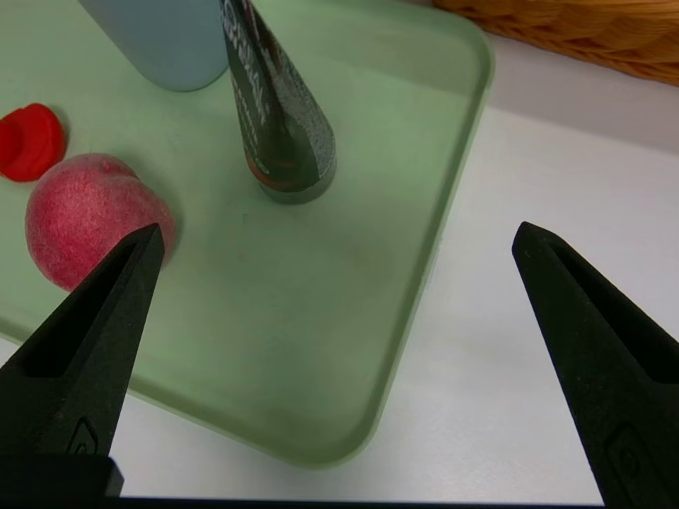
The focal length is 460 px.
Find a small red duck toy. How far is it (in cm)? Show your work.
Pixel: (15, 143)
Edge pixels: (7, 115), (28, 181)
Span in pixels = sqrt((28 - 7)**2 + (181 - 115)**2) = 69 px
True span ~ 4.2 cm
Distance = focal length * true span / span in pixels = 460 * 4.2 / 69 = 28.0 cm
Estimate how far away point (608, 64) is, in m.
0.263
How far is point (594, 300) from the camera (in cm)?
9.1
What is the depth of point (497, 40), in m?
0.280
